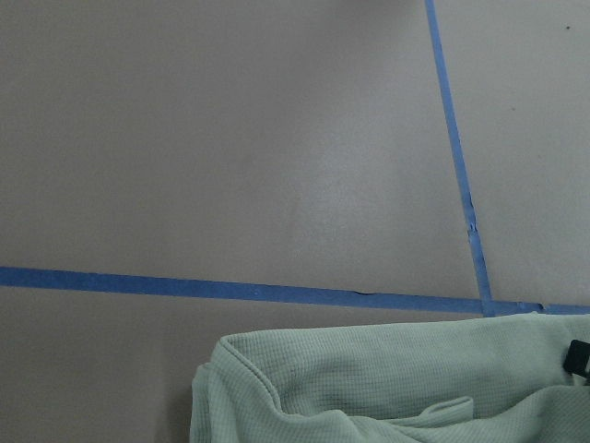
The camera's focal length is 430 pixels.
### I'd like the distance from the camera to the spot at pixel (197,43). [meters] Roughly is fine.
0.31 m.

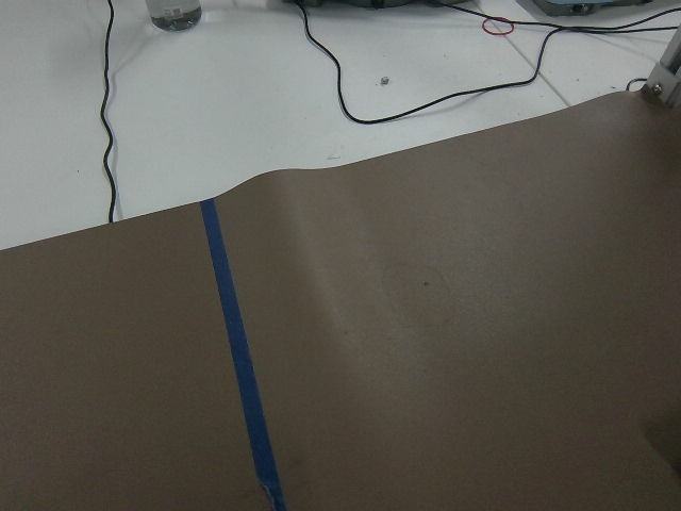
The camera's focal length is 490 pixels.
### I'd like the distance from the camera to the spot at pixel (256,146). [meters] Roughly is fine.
0.54 m.

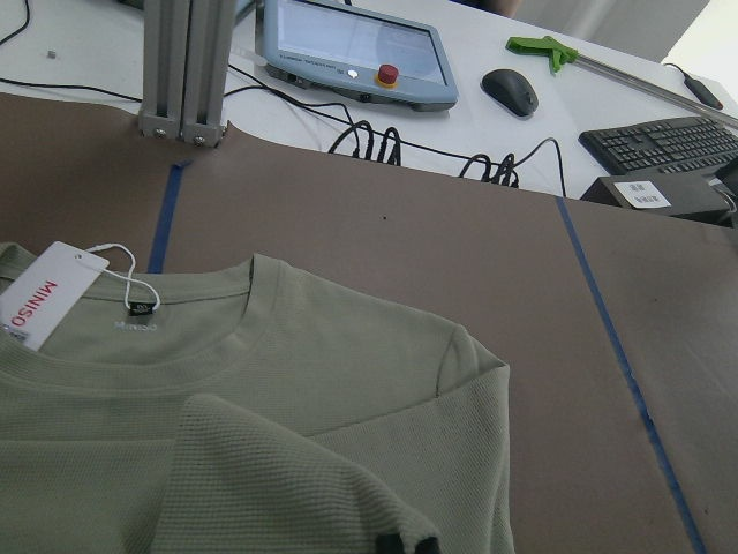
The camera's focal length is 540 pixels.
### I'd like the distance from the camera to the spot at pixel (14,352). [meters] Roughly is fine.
0.32 m.

